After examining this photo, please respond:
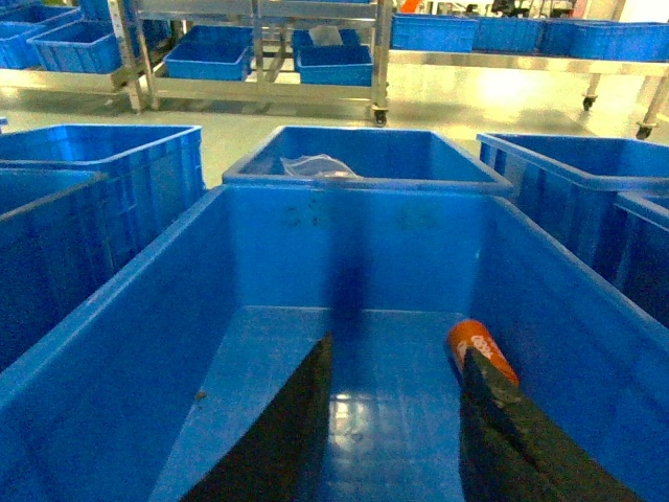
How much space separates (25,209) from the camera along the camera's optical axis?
380mm

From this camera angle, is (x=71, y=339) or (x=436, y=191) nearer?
(x=71, y=339)

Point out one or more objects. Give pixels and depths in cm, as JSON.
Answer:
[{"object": "orange cap", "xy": [469, 335], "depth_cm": 41.9}]

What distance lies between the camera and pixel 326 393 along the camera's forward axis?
0.09m

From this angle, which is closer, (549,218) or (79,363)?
(79,363)

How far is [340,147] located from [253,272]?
48.1cm

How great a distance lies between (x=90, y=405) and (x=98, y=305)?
5.2cm

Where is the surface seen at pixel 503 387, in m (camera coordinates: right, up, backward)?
(0.031, -0.024, -0.080)

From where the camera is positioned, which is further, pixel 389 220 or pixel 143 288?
pixel 389 220

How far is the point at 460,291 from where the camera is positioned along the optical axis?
51.8cm

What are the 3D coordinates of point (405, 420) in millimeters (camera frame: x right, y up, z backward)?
(56, -144, -373)

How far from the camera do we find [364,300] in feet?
1.72

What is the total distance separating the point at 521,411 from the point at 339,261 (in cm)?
43.2

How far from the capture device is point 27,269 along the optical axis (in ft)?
1.26

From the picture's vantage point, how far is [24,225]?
37.9 centimetres

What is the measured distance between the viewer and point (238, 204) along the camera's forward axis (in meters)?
0.47

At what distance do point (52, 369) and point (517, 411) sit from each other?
197mm

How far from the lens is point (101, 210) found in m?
0.50
